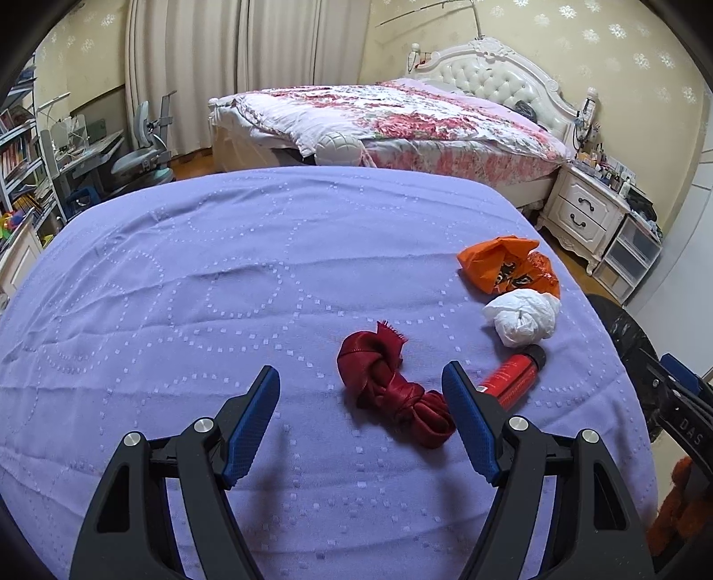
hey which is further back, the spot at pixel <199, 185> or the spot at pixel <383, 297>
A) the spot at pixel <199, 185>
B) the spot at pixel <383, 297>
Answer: A
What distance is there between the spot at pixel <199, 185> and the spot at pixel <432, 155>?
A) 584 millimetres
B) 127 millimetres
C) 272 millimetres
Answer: A
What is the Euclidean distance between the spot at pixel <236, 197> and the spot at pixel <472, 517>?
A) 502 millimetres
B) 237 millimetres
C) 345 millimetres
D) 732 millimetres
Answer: C
